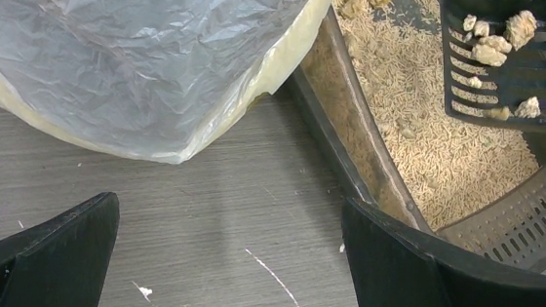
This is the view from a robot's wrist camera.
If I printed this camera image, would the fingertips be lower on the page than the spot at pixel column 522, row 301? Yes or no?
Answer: No.
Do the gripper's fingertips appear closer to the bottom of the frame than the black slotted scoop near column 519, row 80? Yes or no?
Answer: Yes.
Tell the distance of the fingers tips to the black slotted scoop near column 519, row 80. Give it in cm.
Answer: 26.3 cm from the fingertips.
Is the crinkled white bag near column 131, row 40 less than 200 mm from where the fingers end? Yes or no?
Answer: Yes.
